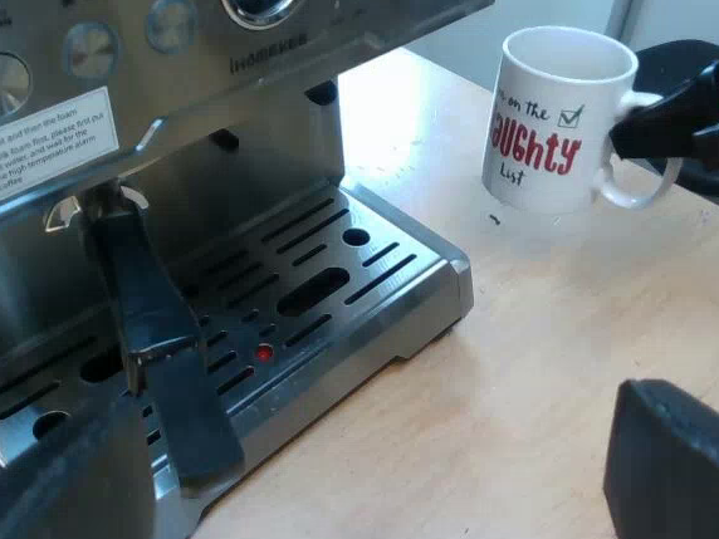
The camera sees the dark handle @ (155,332) at a depth of twenty-five centimetres.
Between the white label @ (29,162) and the tray @ (438,288), the distance is twenty-nine centimetres.
The z-distance from the camera to the machine @ (262,43) is twenty-nine centimetres.
The image puts the mug @ (551,118) at a depth of forty-five centimetres.
